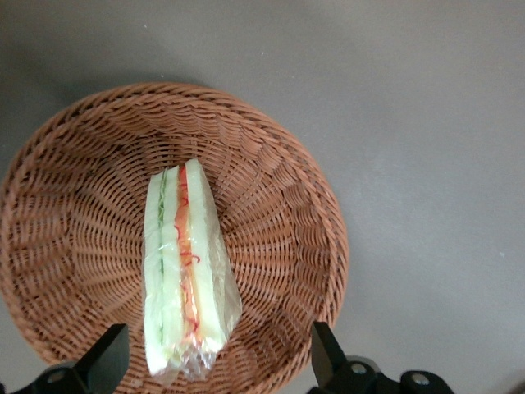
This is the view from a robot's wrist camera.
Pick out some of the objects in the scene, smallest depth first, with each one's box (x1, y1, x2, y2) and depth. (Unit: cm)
wrapped sandwich: [144, 159, 241, 382], 20.4 cm
brown wicker basket: [0, 83, 349, 393], 28.7 cm

